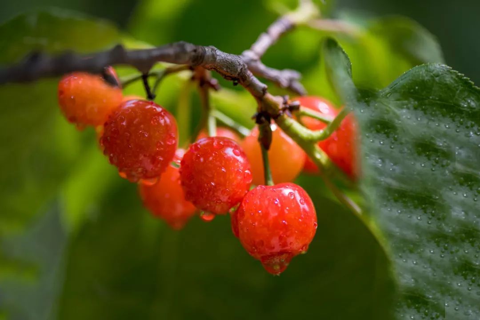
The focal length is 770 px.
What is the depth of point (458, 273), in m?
0.17
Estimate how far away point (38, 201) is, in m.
0.29
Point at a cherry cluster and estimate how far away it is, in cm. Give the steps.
Position in the image: (209, 168)
Opposite edges: (60, 106), (315, 211)
Apparent size = sqrt((315 - 60)^2 + (211 - 106)^2) = 276 px
Physical size: about 6.8 cm
Depth = focal length * physical size / apparent size = 770 * 6.8 / 276 = 19.0 cm
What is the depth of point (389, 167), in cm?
17.1
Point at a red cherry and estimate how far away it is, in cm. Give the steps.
Position in the image: (276, 224)
Opposite edges: (265, 269), (286, 183)
Apparent size = sqrt((286 - 265)^2 + (269 - 183)^2) = 89 px
Physical size: about 2.1 cm
Depth = focal length * physical size / apparent size = 770 * 2.1 / 89 = 18.2 cm
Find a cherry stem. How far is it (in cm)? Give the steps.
Position in the image: (266, 166)
Opposite edges: (262, 144), (269, 185)
Apparent size = sqrt((269 - 262)^2 + (185 - 144)^2) = 42 px
Physical size: about 1.1 cm
Depth = focal length * physical size / apparent size = 770 * 1.1 / 42 = 20.2 cm
